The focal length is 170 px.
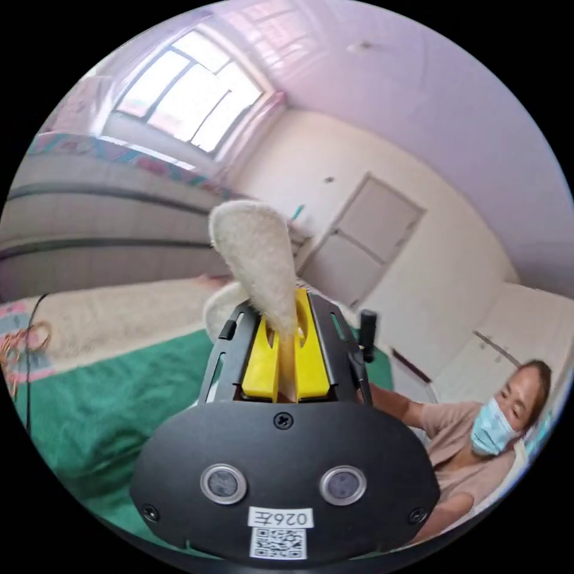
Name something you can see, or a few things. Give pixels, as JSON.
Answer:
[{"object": "person", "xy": [478, 430]}]

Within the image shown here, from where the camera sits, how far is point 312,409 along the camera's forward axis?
48 mm
